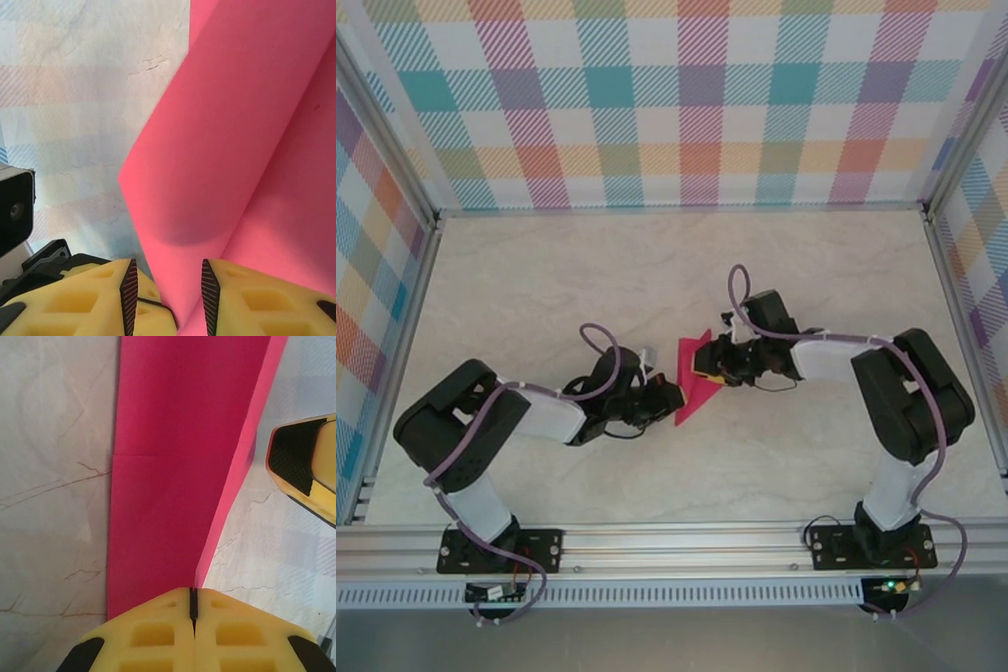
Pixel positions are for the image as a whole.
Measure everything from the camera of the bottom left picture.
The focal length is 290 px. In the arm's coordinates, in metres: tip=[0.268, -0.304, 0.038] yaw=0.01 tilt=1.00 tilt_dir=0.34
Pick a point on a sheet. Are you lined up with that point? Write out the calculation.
Sheet: pixel (181, 449)
Going straight down, the gripper lands at: (146, 587)
Error right in the picture ≈ 0.001 m
Error up in the picture ≈ 0.049 m
Picture right, in the arm's axes = (cos(yaw), sin(yaw)) = (cos(0.01), sin(0.01)) = (1.000, 0.010)
Picture up, in the arm's axes = (-sin(yaw), cos(yaw)) = (-0.010, 1.000)
Move = error right · picture right + error up · picture up = 0.001 · (1.000, 0.010) + 0.049 · (-0.010, 1.000) = (0.001, 0.049) m
Goal = tip + move = (0.268, -0.304) + (0.001, 0.049) = (0.269, -0.255) m
Distance to move = √(0.001² + 0.049²) = 0.049 m
Lined up (within 0.02 m)? 0.049 ≥ 0.02, so no
